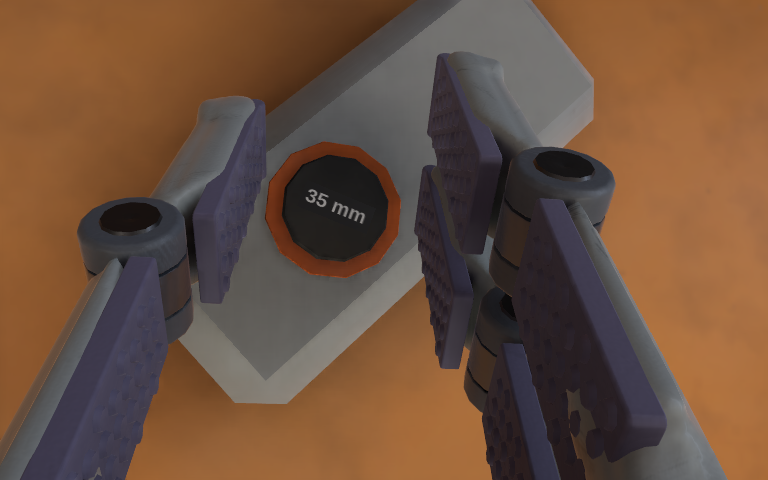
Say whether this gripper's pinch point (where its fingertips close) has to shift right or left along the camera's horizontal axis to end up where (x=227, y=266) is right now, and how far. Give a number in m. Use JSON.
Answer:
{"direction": "left", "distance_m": 0.018}

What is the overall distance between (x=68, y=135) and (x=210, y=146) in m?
0.09

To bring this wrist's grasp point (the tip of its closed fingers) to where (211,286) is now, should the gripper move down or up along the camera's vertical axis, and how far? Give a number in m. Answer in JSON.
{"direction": "down", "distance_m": 0.019}

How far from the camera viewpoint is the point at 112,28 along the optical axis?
0.19 m

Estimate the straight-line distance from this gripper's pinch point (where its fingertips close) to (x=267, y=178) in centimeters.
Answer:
3.6

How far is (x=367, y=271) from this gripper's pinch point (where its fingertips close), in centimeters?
3.9

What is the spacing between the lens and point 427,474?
20.1 cm

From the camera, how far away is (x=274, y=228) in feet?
0.52

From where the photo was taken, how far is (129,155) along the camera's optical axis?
19.0 centimetres

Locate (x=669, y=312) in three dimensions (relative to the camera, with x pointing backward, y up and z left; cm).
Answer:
(-23.0, -2.6, -10.2)

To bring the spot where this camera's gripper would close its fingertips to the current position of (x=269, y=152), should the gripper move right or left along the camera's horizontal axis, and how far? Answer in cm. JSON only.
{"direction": "left", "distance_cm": 2.0}

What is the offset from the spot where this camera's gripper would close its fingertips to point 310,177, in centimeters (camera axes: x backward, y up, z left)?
(-2.9, 0.4, 1.0)

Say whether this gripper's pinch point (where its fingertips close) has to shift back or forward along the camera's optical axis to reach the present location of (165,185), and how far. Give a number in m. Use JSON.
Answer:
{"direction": "back", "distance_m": 0.024}

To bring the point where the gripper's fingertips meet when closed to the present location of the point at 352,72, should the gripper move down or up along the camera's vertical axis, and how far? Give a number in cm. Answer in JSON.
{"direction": "up", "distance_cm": 3.3}

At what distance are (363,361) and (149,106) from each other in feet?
0.33

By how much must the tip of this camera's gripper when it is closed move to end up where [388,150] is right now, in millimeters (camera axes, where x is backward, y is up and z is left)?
(-38, 12, -9)

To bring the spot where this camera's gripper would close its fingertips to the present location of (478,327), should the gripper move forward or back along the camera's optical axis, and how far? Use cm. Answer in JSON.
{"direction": "back", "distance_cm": 2.3}

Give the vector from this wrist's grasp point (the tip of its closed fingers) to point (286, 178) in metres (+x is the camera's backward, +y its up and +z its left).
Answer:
(-0.030, 0.004, 0.016)

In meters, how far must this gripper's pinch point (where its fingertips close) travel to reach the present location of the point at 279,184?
0.03

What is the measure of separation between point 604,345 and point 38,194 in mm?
171
